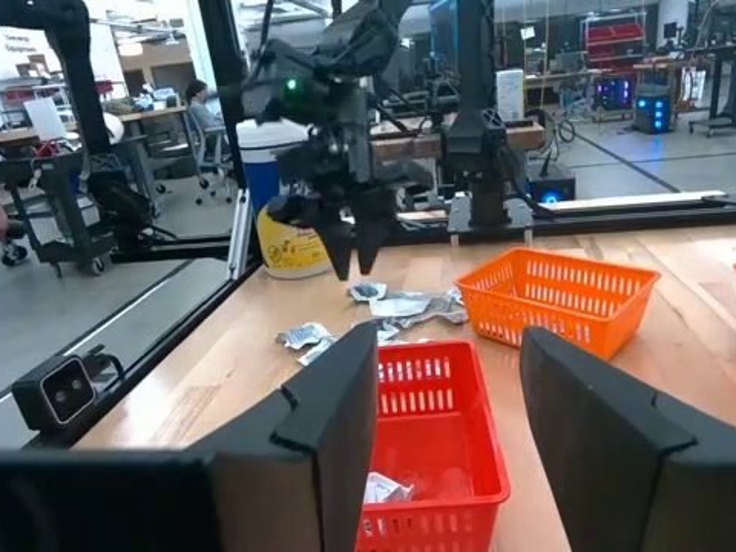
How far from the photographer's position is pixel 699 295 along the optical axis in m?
0.54

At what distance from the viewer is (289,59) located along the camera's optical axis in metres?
0.46

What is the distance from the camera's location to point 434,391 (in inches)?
15.35

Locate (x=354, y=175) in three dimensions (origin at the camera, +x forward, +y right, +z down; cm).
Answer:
(47.6, -1.1, -9.6)

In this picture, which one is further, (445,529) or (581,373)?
(445,529)

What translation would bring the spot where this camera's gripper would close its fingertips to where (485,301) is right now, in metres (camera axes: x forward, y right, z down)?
(0.378, 0.099, 0.006)

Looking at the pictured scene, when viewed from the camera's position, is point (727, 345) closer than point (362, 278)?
Yes

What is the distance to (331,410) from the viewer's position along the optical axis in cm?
7.0

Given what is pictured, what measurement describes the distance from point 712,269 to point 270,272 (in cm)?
60.6

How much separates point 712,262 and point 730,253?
0.152ft

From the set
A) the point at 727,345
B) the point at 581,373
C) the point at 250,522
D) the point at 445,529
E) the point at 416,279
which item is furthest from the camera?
the point at 416,279

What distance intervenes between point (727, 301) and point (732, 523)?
604 mm

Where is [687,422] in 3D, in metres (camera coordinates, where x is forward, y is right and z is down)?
(0.061, 0.041, 0.019)

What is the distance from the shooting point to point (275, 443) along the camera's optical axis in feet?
0.20

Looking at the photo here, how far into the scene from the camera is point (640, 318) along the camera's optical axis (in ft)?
1.50

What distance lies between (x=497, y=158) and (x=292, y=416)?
68.8 cm

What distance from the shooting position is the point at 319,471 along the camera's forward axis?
2.53 inches

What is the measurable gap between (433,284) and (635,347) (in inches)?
10.94

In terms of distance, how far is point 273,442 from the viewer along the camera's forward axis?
6.1 centimetres

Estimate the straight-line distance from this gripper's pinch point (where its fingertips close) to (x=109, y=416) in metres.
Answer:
0.47

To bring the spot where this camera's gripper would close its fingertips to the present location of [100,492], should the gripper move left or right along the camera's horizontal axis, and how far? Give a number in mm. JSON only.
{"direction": "left", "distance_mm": 37}

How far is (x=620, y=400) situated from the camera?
67 mm

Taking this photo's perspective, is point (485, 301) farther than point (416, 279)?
No

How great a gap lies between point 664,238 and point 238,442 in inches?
32.04

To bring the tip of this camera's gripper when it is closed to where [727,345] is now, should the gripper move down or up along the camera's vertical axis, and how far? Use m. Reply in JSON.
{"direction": "down", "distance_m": 0.047}

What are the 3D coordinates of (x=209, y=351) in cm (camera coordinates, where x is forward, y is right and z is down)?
(56.9, -17.6, 8.5)

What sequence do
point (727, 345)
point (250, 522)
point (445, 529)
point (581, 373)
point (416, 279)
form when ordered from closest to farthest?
point (250, 522) → point (581, 373) → point (445, 529) → point (727, 345) → point (416, 279)
